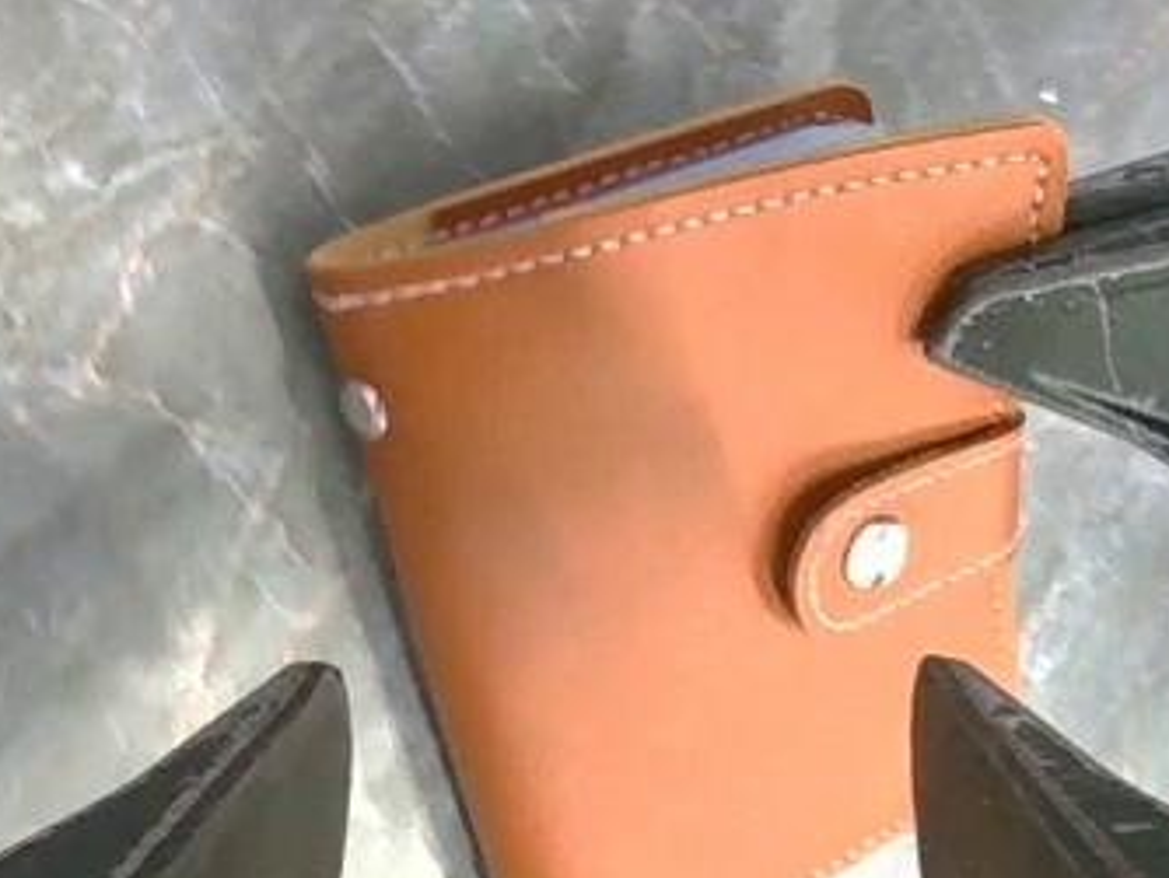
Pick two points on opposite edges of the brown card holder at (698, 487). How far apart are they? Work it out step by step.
Physical size ≈ 7.9 cm
Opposite edges: (412, 631), (1018, 449)
Size in the image = √((1018 - 412)² + (631 - 449)²) = 633 px
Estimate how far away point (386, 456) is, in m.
0.161
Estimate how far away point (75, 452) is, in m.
0.146
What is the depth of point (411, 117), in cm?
16.5
